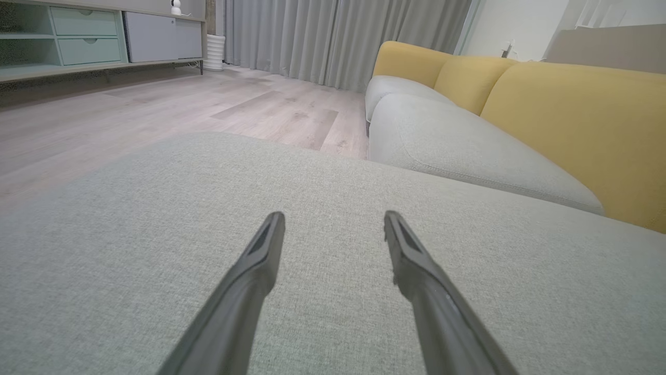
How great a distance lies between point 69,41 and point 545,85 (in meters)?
2.384

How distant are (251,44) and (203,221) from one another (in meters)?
3.911

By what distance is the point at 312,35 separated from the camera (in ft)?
10.604

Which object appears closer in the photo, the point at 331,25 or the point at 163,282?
the point at 163,282

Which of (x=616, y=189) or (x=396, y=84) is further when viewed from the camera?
(x=396, y=84)

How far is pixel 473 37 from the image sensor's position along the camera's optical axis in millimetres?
2622

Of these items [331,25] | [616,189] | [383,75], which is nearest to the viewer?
[616,189]

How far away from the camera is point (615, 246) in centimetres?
31.6

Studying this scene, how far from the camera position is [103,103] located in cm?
141.9

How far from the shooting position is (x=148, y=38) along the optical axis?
1791 millimetres

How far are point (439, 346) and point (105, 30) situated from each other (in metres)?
2.277

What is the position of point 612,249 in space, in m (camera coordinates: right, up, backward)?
(0.361, -0.064, -0.309)

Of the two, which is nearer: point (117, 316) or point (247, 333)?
point (247, 333)

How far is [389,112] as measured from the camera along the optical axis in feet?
3.673

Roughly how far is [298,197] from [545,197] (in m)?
0.625

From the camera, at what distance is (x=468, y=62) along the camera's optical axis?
182.9 cm

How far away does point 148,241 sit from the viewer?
0.199m

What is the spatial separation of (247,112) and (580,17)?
206.8 cm

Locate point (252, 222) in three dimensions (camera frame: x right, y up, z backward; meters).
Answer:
(-0.075, -0.021, -0.236)

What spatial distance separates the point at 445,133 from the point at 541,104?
0.596 metres

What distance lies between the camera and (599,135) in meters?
0.714

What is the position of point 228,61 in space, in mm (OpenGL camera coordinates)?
(-1466, 1927, -3503)

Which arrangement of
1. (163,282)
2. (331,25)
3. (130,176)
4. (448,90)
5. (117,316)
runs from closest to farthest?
(117,316), (163,282), (130,176), (448,90), (331,25)
